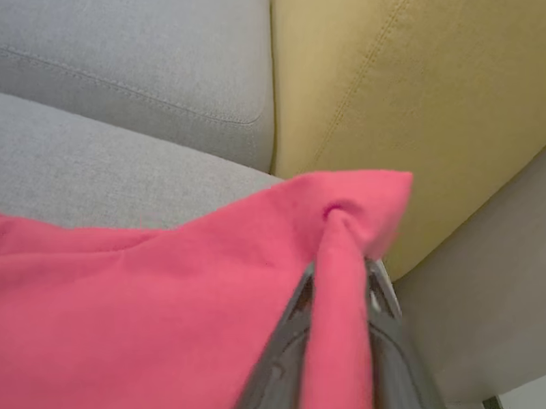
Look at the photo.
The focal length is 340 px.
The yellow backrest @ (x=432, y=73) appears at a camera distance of 13.4 in.
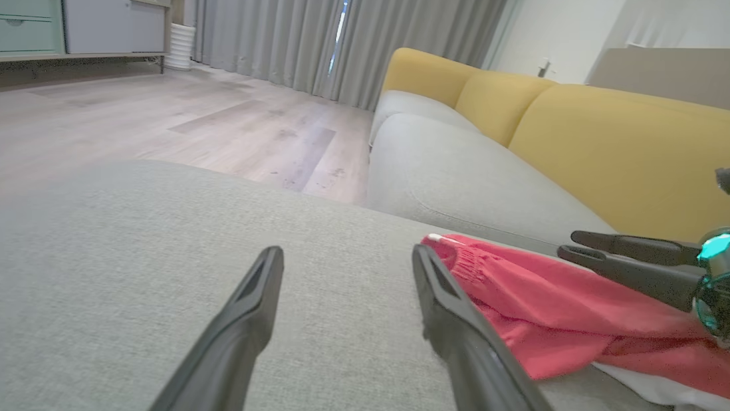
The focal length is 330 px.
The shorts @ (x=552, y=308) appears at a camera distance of 9.3 in.
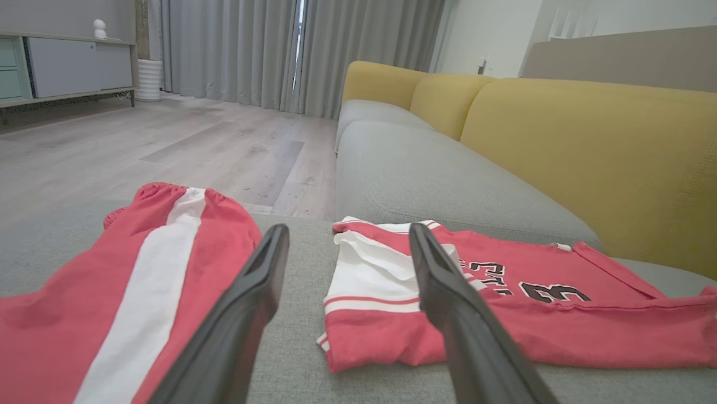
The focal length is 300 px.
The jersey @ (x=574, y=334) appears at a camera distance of 10.2 in.
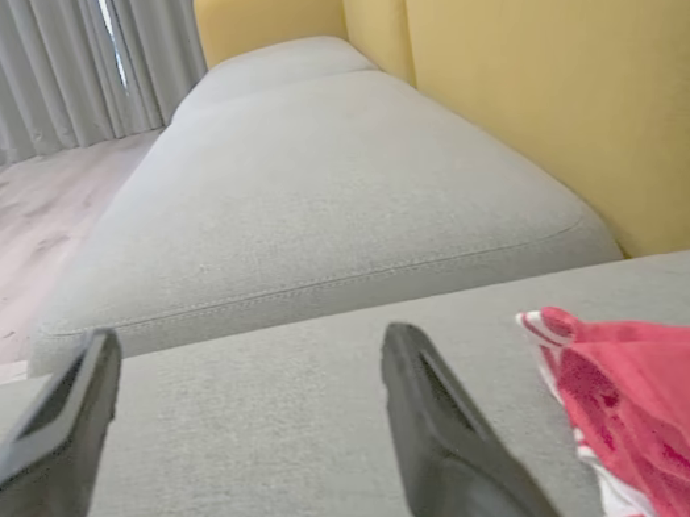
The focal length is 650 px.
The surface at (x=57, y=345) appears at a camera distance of 21.9 in.
